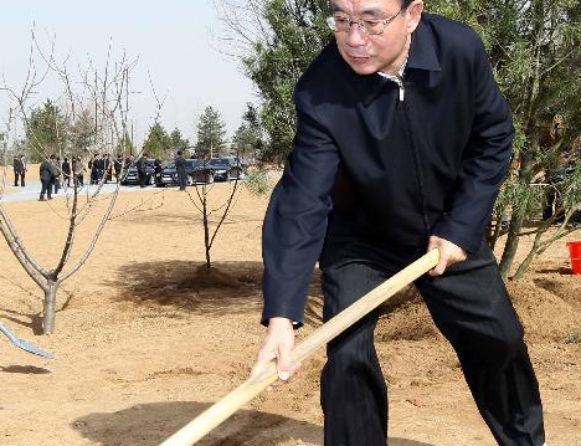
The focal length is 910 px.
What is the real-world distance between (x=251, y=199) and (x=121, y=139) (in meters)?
16.7

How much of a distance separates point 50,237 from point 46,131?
7490mm

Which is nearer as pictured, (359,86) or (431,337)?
(359,86)

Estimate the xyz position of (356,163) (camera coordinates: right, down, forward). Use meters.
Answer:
(0.21, -0.19, 3.00)

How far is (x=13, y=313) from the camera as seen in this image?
26.3ft

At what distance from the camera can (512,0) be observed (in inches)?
253

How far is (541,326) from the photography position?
645 cm

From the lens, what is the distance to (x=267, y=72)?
7.35m

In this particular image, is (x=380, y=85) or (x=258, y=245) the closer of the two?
(x=380, y=85)

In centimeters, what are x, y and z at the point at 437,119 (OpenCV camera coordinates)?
(48, -33, 303)

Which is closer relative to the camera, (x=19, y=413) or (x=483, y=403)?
(x=483, y=403)

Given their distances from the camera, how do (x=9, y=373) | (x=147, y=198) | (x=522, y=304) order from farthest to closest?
(x=147, y=198) → (x=522, y=304) → (x=9, y=373)

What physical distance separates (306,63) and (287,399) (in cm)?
323

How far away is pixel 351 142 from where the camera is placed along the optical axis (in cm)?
298

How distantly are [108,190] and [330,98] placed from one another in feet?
105

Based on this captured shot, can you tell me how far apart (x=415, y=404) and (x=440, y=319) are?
1.55m

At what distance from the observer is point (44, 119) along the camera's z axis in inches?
352

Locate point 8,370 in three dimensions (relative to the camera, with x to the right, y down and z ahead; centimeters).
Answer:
(-185, 97, 579)

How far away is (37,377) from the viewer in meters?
5.62

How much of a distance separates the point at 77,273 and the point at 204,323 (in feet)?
11.6

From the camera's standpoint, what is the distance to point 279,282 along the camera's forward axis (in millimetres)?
2859

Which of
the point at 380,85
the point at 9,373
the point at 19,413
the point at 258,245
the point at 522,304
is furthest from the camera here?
the point at 258,245

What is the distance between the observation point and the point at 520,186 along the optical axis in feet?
20.7
